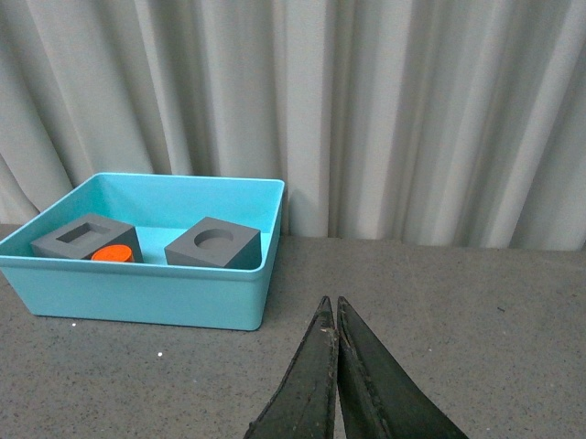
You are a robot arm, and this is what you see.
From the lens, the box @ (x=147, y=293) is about 16.5 in away.
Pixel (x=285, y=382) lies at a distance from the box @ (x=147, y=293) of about 15.4 in.
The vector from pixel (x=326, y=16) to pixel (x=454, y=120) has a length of 9.1 in.
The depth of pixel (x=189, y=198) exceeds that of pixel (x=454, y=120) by 3.5 in.
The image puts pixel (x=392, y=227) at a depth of 25.5 in.
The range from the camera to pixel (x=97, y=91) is 20.7 in.
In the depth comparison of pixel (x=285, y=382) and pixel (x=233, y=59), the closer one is pixel (x=285, y=382).
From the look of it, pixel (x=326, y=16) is 18.0 in from the camera.
